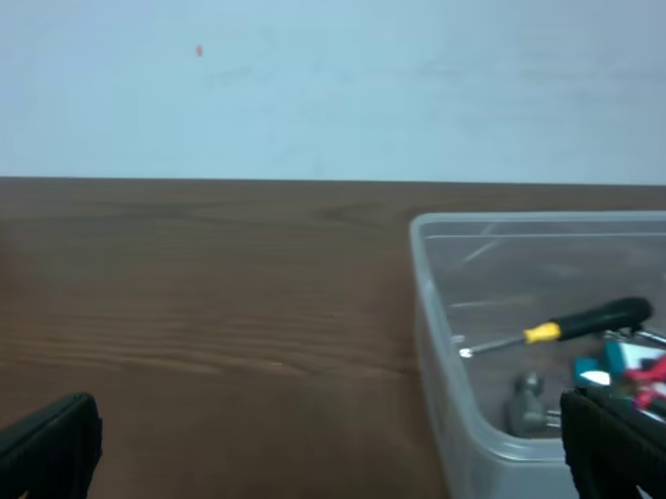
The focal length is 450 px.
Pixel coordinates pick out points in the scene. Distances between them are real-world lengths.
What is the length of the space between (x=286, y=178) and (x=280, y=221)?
11.4 cm

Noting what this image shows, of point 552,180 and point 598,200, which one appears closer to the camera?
point 598,200

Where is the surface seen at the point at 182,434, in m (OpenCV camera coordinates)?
(-0.094, 0.116, 0.283)

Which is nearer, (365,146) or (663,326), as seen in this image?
(663,326)

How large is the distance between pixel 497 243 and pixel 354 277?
0.145 metres

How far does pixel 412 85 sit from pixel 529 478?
0.464 m

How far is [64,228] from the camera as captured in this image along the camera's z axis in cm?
51.8

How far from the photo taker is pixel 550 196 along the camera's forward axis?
56.7 centimetres

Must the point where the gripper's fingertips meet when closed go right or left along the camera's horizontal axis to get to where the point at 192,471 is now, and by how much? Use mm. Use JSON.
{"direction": "left", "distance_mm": 83}

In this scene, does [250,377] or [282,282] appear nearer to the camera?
[250,377]

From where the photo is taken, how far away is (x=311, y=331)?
363 mm

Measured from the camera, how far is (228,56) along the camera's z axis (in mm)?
534

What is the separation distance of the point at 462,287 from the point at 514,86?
30.7 cm

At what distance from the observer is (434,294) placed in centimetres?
24.4

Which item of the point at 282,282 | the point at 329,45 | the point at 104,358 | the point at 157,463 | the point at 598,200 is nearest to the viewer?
the point at 157,463

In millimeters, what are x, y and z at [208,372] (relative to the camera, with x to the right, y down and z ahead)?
(-89, 88, 327)

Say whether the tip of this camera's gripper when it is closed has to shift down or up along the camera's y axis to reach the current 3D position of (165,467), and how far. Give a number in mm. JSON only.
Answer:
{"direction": "down", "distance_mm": 94}

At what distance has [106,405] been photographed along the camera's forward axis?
303 mm

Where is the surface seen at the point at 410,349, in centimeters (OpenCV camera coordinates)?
(5.9, 7.7, 34.2)

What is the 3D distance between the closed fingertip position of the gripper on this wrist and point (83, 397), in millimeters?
51

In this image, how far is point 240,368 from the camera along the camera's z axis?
1.083 ft

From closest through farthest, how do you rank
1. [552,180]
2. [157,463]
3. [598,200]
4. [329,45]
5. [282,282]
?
1. [157,463]
2. [282,282]
3. [329,45]
4. [598,200]
5. [552,180]

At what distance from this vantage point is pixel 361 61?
52.5 cm

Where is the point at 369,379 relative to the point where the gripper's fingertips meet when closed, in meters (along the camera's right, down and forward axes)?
(0.024, 0.058, 0.223)

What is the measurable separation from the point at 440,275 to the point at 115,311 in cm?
27.3

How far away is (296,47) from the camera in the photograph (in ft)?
1.714

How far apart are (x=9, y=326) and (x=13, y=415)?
105 mm
